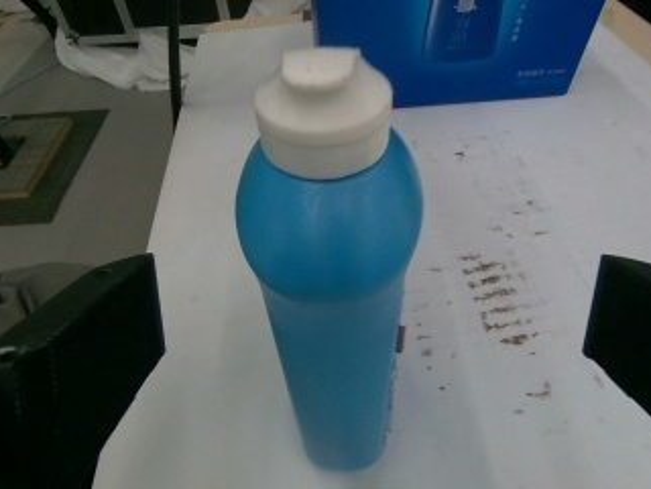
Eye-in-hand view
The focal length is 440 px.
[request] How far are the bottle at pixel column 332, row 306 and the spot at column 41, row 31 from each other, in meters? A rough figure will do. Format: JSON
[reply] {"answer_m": 2.73}
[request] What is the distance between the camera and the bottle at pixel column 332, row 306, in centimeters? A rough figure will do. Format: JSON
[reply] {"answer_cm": 11}
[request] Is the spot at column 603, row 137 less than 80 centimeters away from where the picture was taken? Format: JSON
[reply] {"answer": true}
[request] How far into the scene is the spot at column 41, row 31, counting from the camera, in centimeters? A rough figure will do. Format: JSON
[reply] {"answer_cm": 219}
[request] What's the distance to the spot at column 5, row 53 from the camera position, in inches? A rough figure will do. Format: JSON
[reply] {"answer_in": 80}
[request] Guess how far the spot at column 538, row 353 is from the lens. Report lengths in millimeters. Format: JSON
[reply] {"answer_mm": 255}
